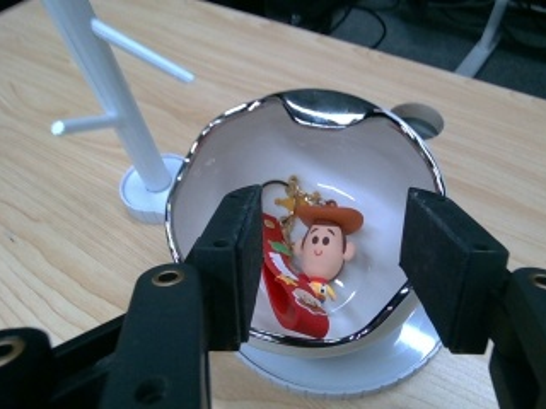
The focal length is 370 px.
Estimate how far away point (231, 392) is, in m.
0.208
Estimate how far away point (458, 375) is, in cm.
20.9
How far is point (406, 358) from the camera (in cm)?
20.2
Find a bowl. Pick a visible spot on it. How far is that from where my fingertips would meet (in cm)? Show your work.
Where the fingertips would meet: at (332, 225), depth: about 11.2 cm
Bowl: at (335, 155), depth: about 23.3 cm
Ahead = object depth - fingertip depth = 23.3 - 11.2 = 12.1 cm
Right of the fingertips: about 1.1 cm
Down from the fingertips: about -3.7 cm
Total distance = sqrt(ahead^2 + right^2 + down^2) = sqrt(12.1^2 + 1.1^2 + (-3.7)^2) = 12.7 cm
